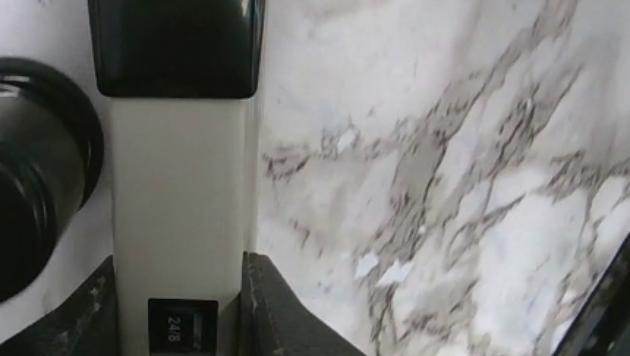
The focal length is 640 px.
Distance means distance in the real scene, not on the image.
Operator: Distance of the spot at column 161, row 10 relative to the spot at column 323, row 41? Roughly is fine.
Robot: 0.08 m
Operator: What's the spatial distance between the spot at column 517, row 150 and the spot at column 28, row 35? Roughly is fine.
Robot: 0.15 m
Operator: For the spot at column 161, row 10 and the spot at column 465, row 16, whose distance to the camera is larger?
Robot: the spot at column 465, row 16
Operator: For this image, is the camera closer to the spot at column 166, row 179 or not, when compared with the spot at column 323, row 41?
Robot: yes
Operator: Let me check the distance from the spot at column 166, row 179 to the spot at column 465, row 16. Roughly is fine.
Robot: 0.12 m
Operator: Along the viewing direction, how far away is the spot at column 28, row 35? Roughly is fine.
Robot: 0.14 m
